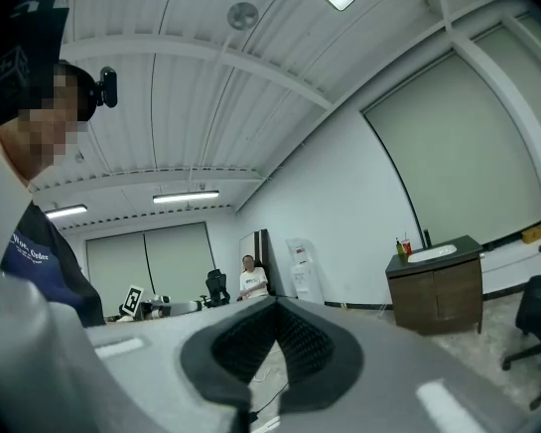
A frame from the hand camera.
Need depth of pixel [276, 210] from the camera. Round it. 10 ft
Please tell me whether pixel [196, 210] or pixel [374, 162] is farther from the camera. pixel [196, 210]
please estimate depth for pixel [320, 178]
Round it. 7 ft
Pixel [187, 280] is how far from the camera? Round it. 11 ft
what's the gap in depth from pixel [391, 210] to pixel [141, 228]
Round it. 6 ft
